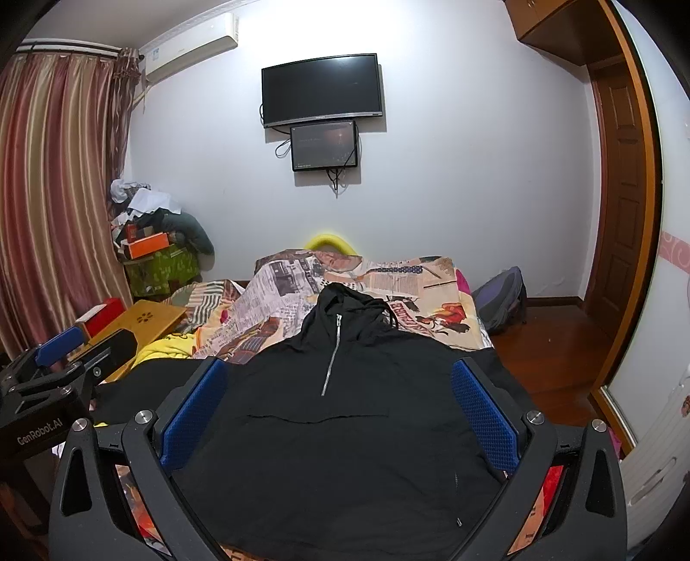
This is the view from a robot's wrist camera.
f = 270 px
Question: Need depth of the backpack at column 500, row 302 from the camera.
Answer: 135.5 cm

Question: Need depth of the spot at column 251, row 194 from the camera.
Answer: 161.8 cm

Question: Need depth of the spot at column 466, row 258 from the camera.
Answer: 159.5 cm

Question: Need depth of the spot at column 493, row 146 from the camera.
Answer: 127.7 cm

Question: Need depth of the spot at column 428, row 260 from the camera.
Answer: 96.0 cm

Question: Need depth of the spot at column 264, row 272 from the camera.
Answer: 88.1 cm

